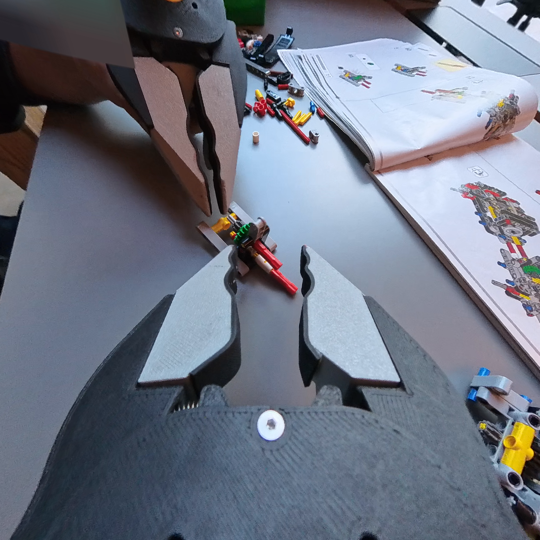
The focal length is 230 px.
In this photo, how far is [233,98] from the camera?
0.543ft

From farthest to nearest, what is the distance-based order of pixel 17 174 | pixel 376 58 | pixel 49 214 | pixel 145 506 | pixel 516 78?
1. pixel 17 174
2. pixel 376 58
3. pixel 516 78
4. pixel 49 214
5. pixel 145 506

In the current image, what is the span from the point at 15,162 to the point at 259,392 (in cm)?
114.1

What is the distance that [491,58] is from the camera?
0.35m

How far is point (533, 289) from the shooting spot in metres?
0.18

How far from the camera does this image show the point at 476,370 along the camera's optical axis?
6.04 inches

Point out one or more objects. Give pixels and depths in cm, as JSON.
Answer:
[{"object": "open instruction booklet", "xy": [423, 96], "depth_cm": 27.0}, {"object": "yellow connector", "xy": [220, 225], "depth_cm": 18.5}]

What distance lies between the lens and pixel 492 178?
23.0 cm

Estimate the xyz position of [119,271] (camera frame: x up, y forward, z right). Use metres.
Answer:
(-0.001, 0.180, -0.120)

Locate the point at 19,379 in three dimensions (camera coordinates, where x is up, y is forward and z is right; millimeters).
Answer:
(-70, 145, -160)

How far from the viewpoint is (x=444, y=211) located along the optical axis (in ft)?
0.69

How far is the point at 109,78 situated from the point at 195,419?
0.24m

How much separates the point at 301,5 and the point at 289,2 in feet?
0.09

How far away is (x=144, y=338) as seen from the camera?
2.92 inches

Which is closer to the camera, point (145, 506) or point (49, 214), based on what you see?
point (145, 506)

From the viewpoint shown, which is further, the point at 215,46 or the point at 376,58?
the point at 376,58

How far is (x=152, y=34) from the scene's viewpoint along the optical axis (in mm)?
140

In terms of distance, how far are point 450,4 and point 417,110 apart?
0.44 m
